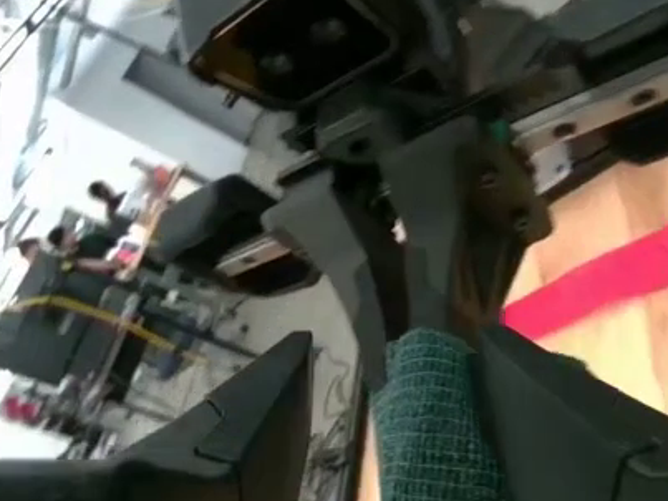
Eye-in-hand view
Checking: how far is point 355,130 from my camera right now?
[A] 15 cm
[B] 43 cm
[C] 26 cm
A
i need the depth for point 504,239
[A] 42 cm
[B] 16 cm
[C] 26 cm
B
What's the camera depth reading for point 637,389?
[A] 37 cm
[B] 24 cm
[C] 16 cm
[D] 56 cm
A
